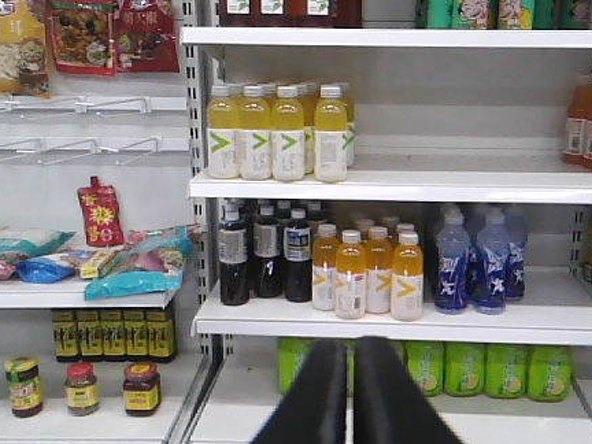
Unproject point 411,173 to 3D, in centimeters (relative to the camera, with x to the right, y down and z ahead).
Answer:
(24.7, -10.4, 144.3)

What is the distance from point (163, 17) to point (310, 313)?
75.2 cm

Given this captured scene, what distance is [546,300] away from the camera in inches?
58.97

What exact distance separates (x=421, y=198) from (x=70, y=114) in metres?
0.88

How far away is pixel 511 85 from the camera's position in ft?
5.04

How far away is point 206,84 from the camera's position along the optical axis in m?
1.59

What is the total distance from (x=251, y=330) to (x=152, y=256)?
0.960ft

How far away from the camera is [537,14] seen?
137.2 centimetres

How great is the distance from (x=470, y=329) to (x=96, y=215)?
0.94 meters

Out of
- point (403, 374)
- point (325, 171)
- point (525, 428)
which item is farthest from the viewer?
point (525, 428)

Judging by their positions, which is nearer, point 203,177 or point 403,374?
point 403,374

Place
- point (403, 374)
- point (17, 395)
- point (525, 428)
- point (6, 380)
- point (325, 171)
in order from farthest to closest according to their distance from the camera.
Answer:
point (6, 380)
point (17, 395)
point (525, 428)
point (325, 171)
point (403, 374)

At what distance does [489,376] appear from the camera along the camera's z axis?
155.6 centimetres

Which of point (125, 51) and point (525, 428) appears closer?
point (525, 428)

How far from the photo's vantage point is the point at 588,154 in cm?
144.2

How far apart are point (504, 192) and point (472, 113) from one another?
0.32 meters

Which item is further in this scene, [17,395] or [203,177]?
[17,395]

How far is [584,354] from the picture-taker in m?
1.64

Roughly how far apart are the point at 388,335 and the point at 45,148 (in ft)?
3.08

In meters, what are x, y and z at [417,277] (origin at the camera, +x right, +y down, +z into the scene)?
(0.249, 0.115, 1.389)

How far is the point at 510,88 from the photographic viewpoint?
5.050ft

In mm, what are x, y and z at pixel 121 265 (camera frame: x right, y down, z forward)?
(-386, 96, 1544)

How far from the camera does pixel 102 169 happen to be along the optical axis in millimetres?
1710
